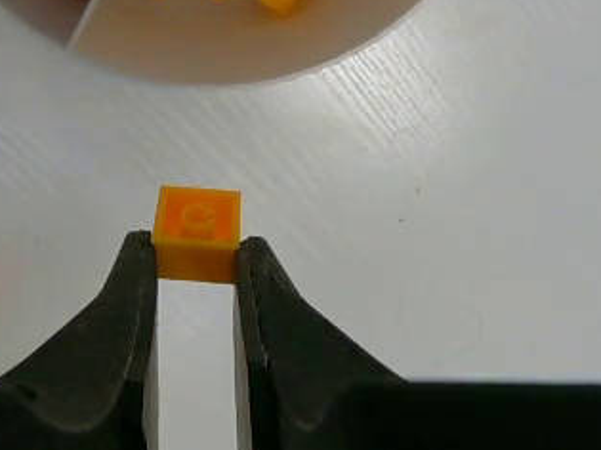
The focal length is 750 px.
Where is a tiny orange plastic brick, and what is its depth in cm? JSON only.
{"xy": [197, 224], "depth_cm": 14.0}
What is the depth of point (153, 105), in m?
0.29
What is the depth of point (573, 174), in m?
0.31
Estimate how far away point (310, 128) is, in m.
0.30
